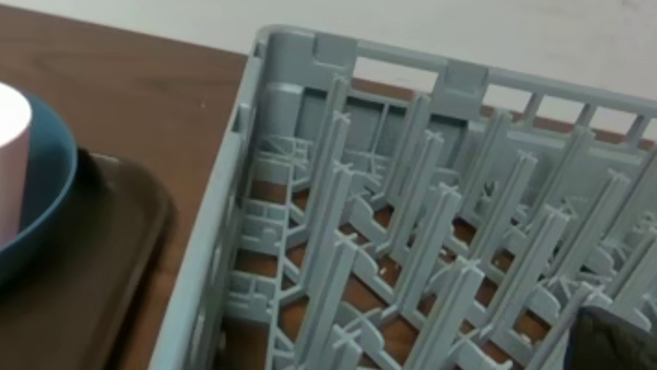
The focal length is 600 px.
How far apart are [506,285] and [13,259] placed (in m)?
0.251

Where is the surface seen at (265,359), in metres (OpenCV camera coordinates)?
(-0.030, 0.080, 0.281)

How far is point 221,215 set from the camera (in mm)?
226

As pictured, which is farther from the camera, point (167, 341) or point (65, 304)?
point (65, 304)

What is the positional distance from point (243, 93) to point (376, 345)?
0.464 feet

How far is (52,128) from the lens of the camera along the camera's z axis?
0.331 meters

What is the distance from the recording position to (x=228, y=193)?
0.241m

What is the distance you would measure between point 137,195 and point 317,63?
15.0cm

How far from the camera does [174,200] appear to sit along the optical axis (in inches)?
15.20

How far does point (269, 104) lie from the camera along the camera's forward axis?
42.4cm

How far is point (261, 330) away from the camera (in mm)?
307

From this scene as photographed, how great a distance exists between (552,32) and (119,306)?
48.4 cm

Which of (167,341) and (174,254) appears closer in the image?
(167,341)

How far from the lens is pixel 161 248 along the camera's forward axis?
34.3 cm

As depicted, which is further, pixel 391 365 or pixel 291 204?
pixel 291 204

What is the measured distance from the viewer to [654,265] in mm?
307

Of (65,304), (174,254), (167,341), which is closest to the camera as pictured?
(167,341)

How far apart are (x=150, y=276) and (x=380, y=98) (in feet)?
0.669

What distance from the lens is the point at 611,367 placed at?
0.298ft

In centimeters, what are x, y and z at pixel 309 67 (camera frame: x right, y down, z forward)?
(-1.4, -8.2, 41.3)

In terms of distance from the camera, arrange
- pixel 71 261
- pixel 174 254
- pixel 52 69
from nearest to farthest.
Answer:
1. pixel 71 261
2. pixel 174 254
3. pixel 52 69

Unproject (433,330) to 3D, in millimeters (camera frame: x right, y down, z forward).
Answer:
(45, 63, 274)

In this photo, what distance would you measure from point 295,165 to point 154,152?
10.4cm
